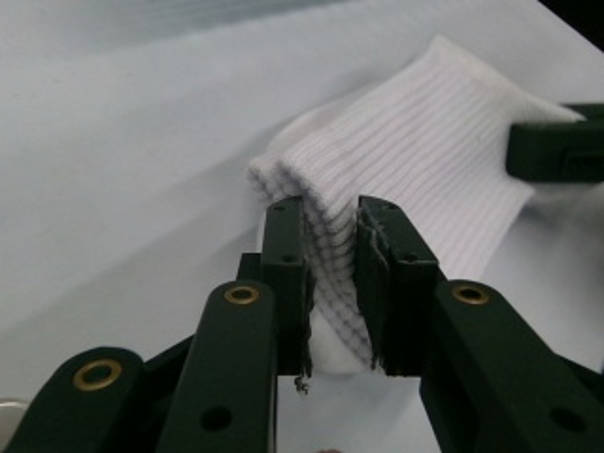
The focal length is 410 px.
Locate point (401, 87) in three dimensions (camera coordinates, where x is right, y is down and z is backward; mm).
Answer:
(36, -51, -152)

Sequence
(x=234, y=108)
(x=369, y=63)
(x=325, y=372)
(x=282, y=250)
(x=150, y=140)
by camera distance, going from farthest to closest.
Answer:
1. (x=369, y=63)
2. (x=234, y=108)
3. (x=150, y=140)
4. (x=325, y=372)
5. (x=282, y=250)

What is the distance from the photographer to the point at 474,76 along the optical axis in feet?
0.55

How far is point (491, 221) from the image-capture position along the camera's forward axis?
150mm

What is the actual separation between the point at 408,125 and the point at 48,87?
0.400 ft

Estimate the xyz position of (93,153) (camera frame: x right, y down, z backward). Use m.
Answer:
(-0.065, -0.023, -0.125)

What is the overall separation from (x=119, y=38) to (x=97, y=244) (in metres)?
0.09

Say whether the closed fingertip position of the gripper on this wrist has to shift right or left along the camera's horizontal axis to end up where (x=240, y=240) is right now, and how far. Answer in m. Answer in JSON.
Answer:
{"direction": "left", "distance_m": 0.026}

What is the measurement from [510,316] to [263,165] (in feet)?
0.24

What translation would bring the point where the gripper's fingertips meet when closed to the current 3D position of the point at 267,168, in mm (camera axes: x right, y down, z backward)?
(-16, -18, 0)

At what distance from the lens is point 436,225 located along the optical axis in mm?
136

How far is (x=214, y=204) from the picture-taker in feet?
0.43

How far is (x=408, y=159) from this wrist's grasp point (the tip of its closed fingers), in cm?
4.7

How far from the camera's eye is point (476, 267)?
0.13 m

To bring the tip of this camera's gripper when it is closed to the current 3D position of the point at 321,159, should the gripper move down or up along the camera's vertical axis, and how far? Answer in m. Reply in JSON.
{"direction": "up", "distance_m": 0.020}

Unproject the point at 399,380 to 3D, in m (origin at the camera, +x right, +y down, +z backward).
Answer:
(0.029, 0.046, -0.123)

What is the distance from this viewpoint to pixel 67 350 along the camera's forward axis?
9.7 cm

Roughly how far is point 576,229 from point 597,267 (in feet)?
0.07

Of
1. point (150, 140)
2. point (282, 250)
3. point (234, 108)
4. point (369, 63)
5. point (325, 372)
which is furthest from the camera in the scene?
point (369, 63)

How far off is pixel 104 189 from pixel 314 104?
93 millimetres

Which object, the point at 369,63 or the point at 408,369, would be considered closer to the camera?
the point at 408,369

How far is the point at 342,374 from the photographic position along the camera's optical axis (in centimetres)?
11.1

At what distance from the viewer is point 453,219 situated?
0.14 meters

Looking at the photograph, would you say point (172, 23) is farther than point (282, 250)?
Yes

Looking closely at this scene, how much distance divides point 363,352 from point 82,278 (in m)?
0.08

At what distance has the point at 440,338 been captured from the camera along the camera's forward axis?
0.07 metres

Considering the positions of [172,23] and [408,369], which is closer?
[408,369]
